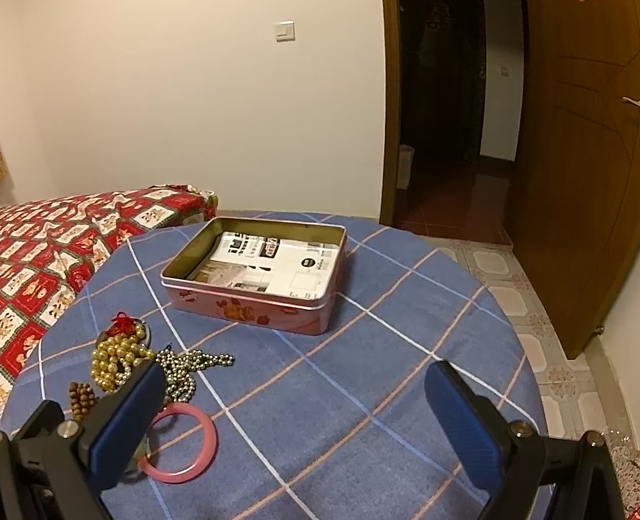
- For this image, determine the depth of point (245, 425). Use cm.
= 22.6
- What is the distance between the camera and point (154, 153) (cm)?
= 150.9
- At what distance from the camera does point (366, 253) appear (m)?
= 0.422
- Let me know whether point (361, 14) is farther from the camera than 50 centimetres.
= Yep
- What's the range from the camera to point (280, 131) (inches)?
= 54.6
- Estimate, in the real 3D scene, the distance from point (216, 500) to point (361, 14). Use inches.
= 59.8
